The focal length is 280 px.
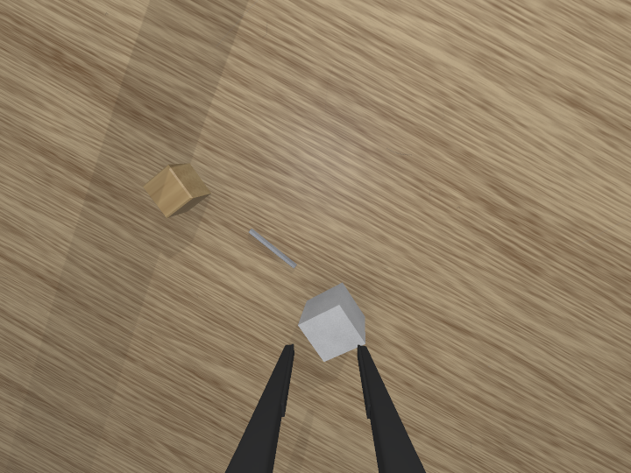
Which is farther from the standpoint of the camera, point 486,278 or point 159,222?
point 159,222

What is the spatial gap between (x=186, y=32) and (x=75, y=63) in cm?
8.5

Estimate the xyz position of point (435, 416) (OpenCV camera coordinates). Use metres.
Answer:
(0.097, 0.146, 0.226)

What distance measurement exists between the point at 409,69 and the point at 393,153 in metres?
0.047

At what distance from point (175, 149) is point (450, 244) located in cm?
20.1

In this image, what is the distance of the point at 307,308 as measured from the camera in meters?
0.200

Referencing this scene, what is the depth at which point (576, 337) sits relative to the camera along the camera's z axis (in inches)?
7.49

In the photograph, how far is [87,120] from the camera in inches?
7.91

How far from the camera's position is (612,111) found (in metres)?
0.152

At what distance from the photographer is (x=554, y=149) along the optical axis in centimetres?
16.1

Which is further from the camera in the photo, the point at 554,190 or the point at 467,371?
the point at 467,371

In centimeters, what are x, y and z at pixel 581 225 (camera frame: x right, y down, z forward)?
(16.3, -0.7, 17.0)

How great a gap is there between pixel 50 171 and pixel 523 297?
36.1cm

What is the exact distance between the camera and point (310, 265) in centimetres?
20.6

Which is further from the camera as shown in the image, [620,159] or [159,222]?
[159,222]

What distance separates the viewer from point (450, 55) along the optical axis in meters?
0.156

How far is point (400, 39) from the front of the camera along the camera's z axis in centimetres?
15.8

